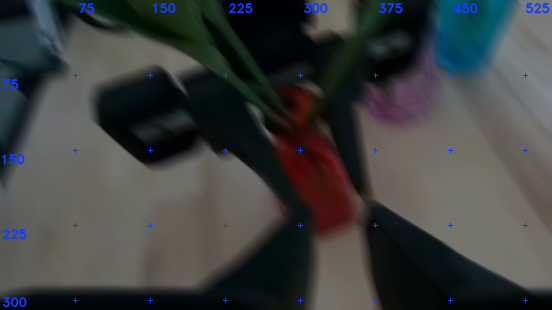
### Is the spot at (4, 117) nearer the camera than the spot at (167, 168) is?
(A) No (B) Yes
(A)

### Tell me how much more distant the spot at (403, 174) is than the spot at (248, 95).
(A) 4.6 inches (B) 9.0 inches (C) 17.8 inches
(A)

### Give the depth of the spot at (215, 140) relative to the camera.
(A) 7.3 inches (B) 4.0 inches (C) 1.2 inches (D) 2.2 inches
(A)

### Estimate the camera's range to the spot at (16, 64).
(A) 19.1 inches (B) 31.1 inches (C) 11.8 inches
(A)

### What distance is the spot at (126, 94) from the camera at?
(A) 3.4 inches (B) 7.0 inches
(B)

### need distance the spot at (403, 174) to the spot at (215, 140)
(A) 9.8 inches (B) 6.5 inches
(B)

